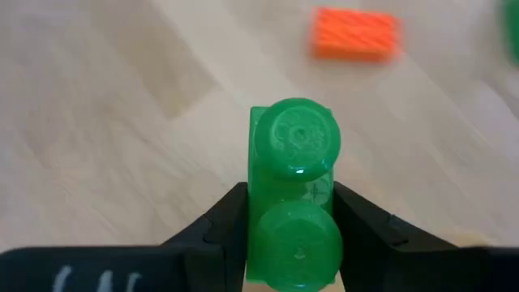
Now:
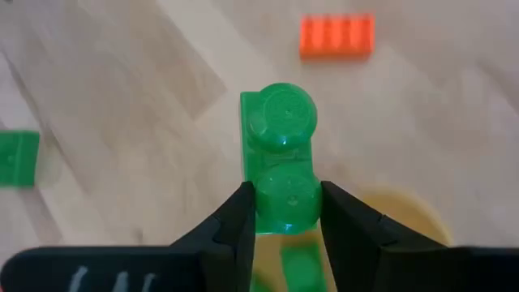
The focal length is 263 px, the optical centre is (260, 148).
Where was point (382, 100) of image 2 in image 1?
[399, 112]
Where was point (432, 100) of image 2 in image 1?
[449, 116]
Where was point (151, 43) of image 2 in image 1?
[110, 13]
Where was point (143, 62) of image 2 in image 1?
[98, 36]
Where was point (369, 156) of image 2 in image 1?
[386, 175]
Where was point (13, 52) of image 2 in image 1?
out of view
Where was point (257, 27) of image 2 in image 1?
[256, 12]
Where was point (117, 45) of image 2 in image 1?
[58, 9]
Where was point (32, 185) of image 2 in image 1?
out of view
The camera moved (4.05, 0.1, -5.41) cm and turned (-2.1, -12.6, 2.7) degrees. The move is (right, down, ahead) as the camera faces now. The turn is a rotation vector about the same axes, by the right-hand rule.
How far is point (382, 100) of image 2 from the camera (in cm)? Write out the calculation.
In image 1: (399, 112)
Lens distortion: small
Without the rotation = (399, 112) rotated by (2.1, 12.6, -2.7) degrees = (483, 86)
Disparity in x = 483 − 382 = 101 px
Pixels from centre = 483 − 260 = 223 px
Depth = (focal length × move right − pixels from centre × move ahead) / disparity = (263 × 4.05 − 223 × (-5.41)) / 101 = (1065.15 − (-1206.43)) / 101 = 2271.58 / 101 = 22.5 cm
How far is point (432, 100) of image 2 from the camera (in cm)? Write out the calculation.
In image 1: (449, 116)
Lens distortion: small
Without the rotation = (449, 116) rotated by (2.1, 12.6, -2.7) degrees = (554, 85)
Disparity in x = 554 − 432 = 122 px
Pixels from centre = 554 − 260 = 294 px
Depth = (focal length × move right − pixels from centre × move ahead) / disparity = (263 × 4.05 − 294 × (-5.41)) / 122 = (1065.15 − (-1590.54)) / 122 = 2655.69 / 122 = 21.8 cm
